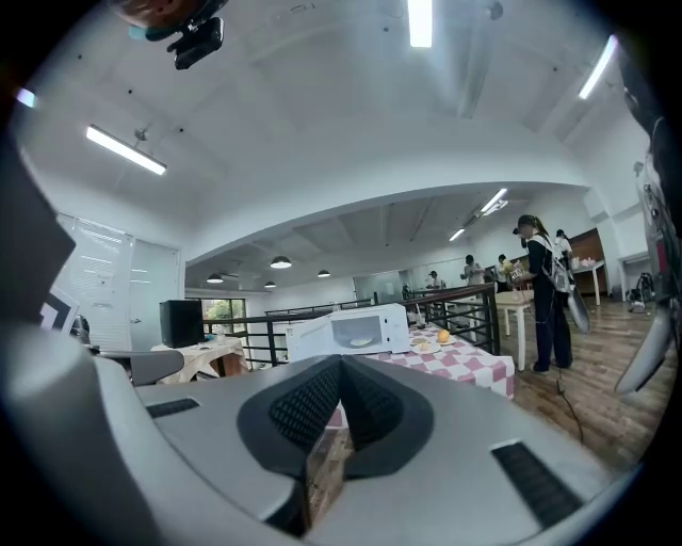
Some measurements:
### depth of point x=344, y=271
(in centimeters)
513.5 cm

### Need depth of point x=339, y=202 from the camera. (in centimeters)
174.2 cm

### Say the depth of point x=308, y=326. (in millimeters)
660 mm

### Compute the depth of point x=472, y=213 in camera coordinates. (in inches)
141.6 in

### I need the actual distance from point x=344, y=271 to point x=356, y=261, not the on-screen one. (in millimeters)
485 mm

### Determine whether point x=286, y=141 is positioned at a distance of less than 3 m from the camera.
yes

